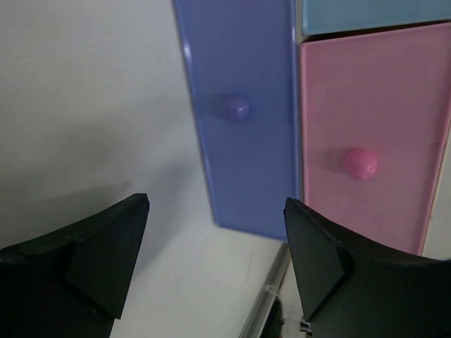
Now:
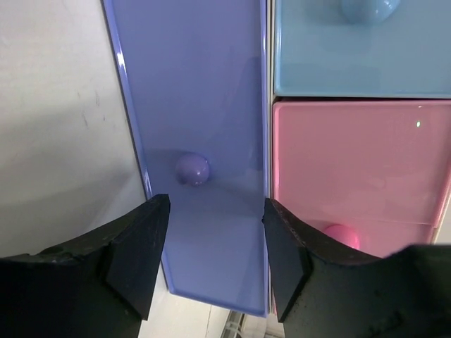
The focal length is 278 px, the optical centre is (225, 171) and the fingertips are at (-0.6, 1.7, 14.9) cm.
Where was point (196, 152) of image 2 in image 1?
[236, 90]
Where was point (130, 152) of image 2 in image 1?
[185, 94]
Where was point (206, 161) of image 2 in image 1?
[247, 100]
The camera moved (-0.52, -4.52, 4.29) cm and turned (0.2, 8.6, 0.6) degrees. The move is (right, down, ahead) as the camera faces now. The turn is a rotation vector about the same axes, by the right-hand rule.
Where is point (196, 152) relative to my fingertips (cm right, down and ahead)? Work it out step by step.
Match in image 1: (236, 90)
Lens distortion: small
Corrected for the turn = (236, 90) rotated by (-0.2, -8.6, -0.6) degrees = (193, 91)
Parallax in y = 91 - 152 = -61 px
Pixels from centre = 91 - 171 = -80 px
Depth = (focal length × move down - pixels from centre × move ahead) / parallax = (278 × (-4.52) - (-80) × 4.29) / (-61) = (-1256.56 - (-343.2)) / (-61) = -913.36 / (-61) = 15.0 cm
Right of the camera = (x - centre x) × depth / focal length = (196 - 225) × 15.0 / 278 = -1.6 cm
Down from the camera = (y - centre y) × depth / focal length = (152 - 171) × 15.0 / 278 = -1.0 cm
From the fingertips = (right, down, depth) - fingertips = (-1.6, -1.0, 15.0) - (-0.6, 1.7, 14.9) = (-1.0, -2.7, 0.1) cm
Between the fingers? no
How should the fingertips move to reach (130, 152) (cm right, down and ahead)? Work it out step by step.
Match in image 1: (185, 94)
Lens distortion: small
Corrected for the turn = (185, 94) rotated by (-0.2, -8.6, -0.6) degrees = (140, 93)
Parallax in y = 93 - 152 = -59 px
Pixels from centre = 93 - 171 = -78 px
Depth = (focal length × move down - pixels from centre × move ahead) / parallax = (278 × (-4.52) - (-78) × 4.29) / (-59) = (-1256.56 - (-334.62)) / (-59) = -921.94 / (-59) = 15.6 cm
Right of the camera = (x - centre x) × depth / focal length = (130 - 225) × 15.6 / 278 = -5.3 cm
Down from the camera = (y - centre y) × depth / focal length = (152 - 171) × 15.6 / 278 = -1.1 cm
From the fingertips = (right, down, depth) - fingertips = (-5.3, -1.1, 15.6) - (-0.6, 1.7, 14.9) = (-4.7, -2.8, 0.7) cm
Between the fingers? no
